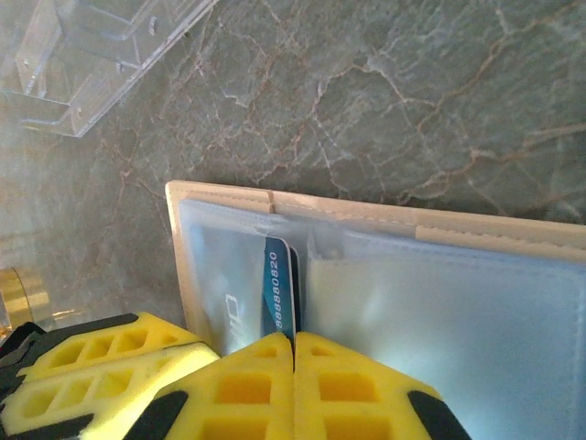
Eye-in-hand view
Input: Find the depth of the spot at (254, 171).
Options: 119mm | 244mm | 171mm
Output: 119mm
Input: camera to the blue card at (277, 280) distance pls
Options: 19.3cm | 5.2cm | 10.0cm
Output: 10.0cm
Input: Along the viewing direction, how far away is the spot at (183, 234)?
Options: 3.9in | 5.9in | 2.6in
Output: 5.9in
